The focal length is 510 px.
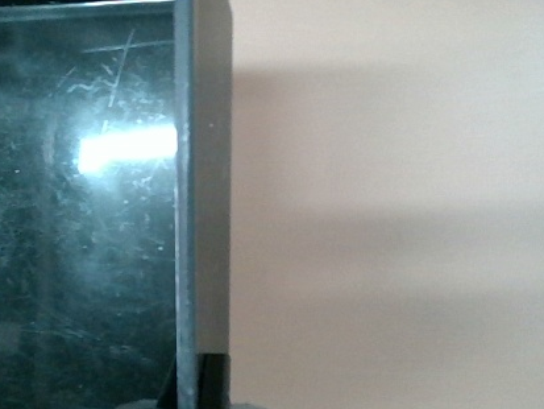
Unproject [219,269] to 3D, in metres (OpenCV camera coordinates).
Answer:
(-0.017, 0.021, 0.163)

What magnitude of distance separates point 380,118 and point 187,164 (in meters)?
0.261

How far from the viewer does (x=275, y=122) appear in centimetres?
34.9

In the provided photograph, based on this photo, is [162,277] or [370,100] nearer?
[162,277]

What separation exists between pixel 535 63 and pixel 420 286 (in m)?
0.169

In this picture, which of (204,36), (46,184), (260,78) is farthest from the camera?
(260,78)

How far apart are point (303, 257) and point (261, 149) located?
80 millimetres

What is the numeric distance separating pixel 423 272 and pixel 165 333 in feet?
0.654

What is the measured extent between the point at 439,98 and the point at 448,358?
0.180m

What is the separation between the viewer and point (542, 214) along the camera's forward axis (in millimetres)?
361

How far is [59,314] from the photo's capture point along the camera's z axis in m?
0.230

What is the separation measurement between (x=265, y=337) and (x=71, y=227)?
178 millimetres

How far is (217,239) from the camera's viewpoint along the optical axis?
0.162 metres

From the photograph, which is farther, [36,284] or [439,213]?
[439,213]

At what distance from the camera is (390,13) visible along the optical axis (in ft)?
1.138

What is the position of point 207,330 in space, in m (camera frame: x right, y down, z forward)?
(-0.018, 0.036, 0.144)

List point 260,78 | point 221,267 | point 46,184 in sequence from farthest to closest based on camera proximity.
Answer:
point 260,78 > point 46,184 > point 221,267

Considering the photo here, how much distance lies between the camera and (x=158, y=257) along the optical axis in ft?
0.750

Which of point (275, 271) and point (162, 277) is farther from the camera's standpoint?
point (275, 271)

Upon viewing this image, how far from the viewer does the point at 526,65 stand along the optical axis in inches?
13.90

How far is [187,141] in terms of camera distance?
11.1cm

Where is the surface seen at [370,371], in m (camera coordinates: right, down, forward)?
(0.069, 0.117, 0.363)

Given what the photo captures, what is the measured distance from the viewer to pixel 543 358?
0.367m
